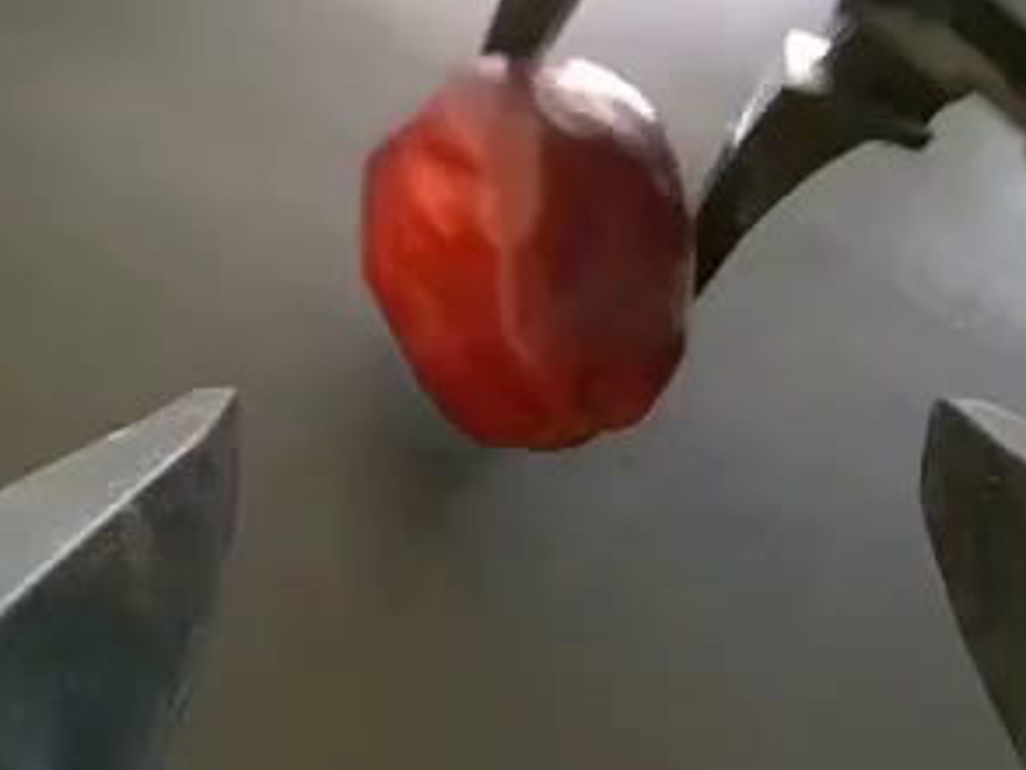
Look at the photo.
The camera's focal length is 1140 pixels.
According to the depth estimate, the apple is 20.9 centimetres from the camera.
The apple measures 6.7 centimetres across.
